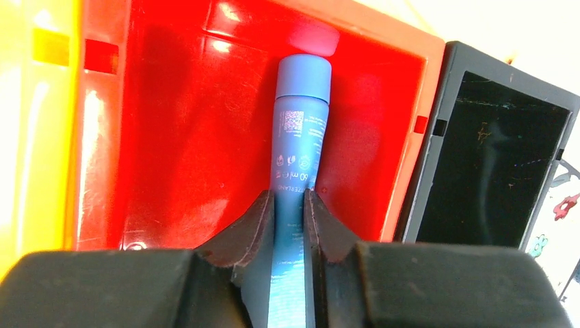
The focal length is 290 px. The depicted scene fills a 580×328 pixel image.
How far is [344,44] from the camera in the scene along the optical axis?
0.385ft

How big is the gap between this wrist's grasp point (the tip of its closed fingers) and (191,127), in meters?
0.057

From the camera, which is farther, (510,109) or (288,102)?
(510,109)

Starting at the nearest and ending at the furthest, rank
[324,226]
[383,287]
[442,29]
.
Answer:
[383,287]
[324,226]
[442,29]

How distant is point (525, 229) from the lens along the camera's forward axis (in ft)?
0.605

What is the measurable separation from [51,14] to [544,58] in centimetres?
36.5

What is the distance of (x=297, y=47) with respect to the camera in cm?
13.6

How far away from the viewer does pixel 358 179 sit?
0.143 metres

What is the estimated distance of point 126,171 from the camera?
143mm

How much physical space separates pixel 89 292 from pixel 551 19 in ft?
1.238

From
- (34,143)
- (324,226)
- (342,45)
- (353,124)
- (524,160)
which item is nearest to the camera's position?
(34,143)

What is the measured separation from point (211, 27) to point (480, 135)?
0.196m

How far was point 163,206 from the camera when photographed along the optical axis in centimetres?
15.7

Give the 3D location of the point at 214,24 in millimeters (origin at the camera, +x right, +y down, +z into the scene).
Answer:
(-34, -64, 136)

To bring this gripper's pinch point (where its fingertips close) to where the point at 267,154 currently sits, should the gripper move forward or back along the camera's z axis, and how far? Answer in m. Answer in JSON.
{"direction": "forward", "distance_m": 0.026}

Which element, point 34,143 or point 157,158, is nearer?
point 34,143

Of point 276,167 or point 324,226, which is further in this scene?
point 276,167

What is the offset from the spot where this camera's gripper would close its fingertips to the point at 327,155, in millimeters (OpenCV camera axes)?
(28, -22, 16)

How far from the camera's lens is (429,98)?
0.120 metres

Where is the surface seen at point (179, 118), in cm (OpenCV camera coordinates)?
(-5.5, -2.2, 15.0)

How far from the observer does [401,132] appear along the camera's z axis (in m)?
0.123

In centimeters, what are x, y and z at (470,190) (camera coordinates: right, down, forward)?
(13.5, 2.1, 21.5)

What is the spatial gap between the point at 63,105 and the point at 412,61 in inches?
4.66

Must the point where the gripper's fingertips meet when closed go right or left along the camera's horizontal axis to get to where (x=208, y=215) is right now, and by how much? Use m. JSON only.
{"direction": "left", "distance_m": 0.039}

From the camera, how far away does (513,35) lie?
9.72 inches

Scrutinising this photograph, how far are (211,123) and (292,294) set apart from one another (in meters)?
0.095

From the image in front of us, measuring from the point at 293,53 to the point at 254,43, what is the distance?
2.0 centimetres
